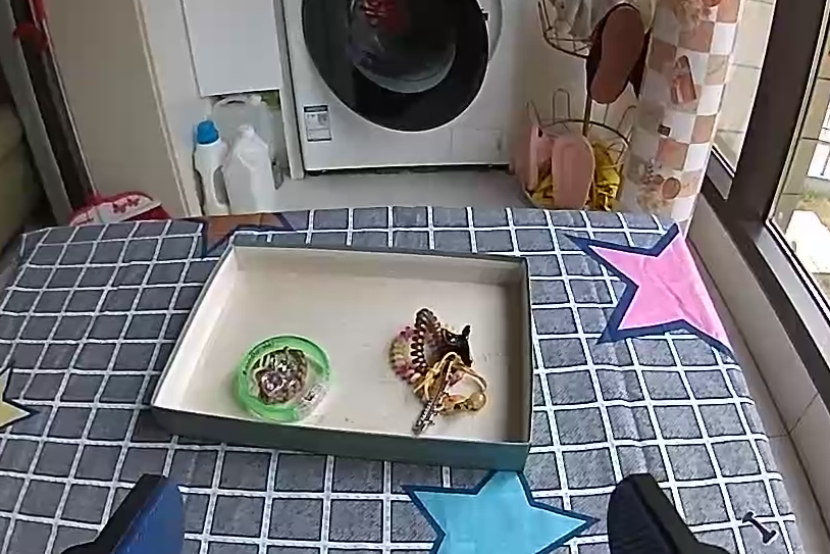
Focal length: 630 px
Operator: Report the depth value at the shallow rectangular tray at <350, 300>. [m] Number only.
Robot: 0.58
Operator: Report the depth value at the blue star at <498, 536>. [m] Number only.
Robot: 0.41
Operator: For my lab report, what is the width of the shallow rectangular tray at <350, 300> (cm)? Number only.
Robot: 30
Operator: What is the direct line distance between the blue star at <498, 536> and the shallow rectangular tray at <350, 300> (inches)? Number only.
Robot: 10
